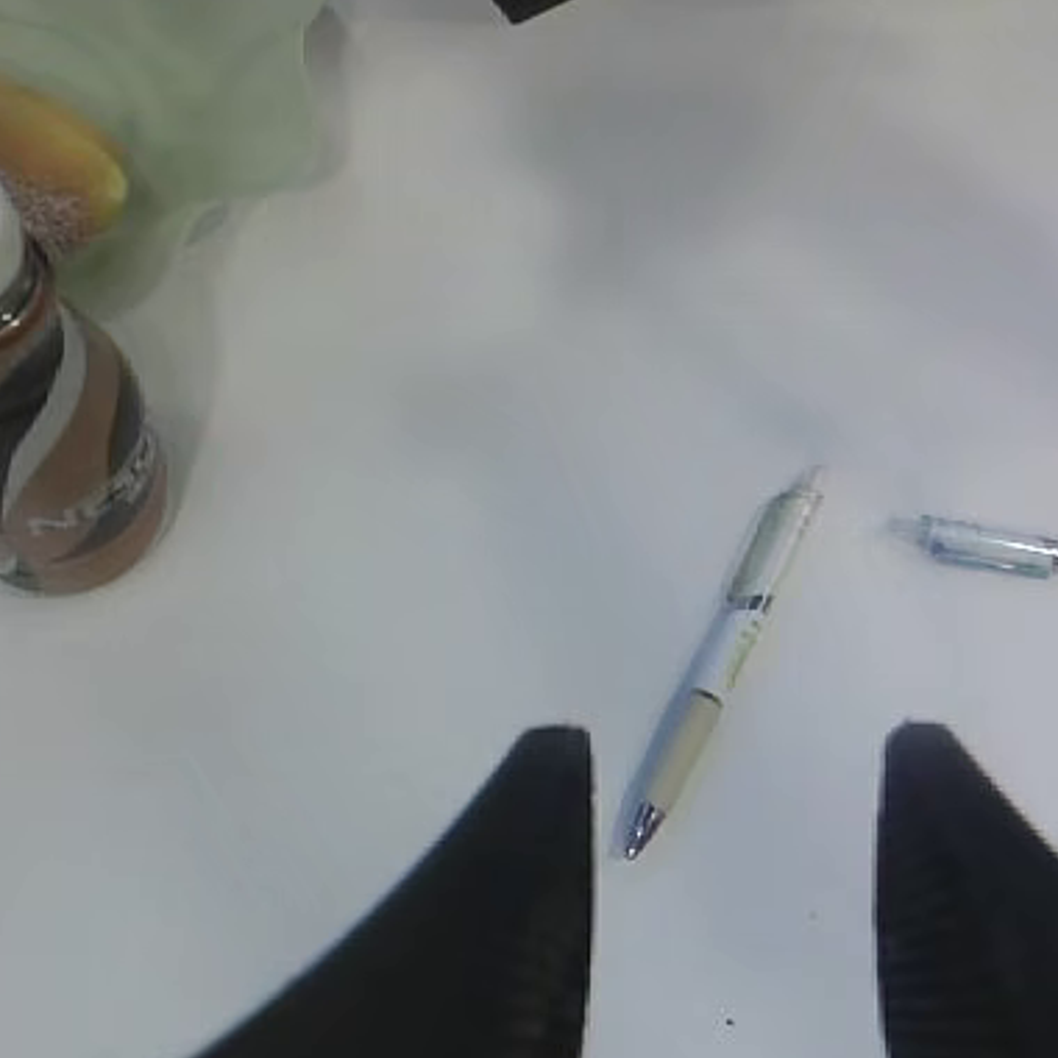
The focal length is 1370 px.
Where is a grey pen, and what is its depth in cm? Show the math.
Location: (758, 577)
Edge pixels: (630, 860), (805, 475)
Size in the image = √((805 − 630)² + (860 − 475)²) = 423 px
Real size ≈ 14.5 cm
Depth = focal length × real size ÷ size in the image = 1370 × 14.5 ÷ 423 = 47.0 cm
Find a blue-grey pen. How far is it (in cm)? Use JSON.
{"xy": [956, 544], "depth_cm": 48.3}
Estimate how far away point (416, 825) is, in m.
0.41
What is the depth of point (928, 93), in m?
0.57
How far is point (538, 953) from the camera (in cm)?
9.1
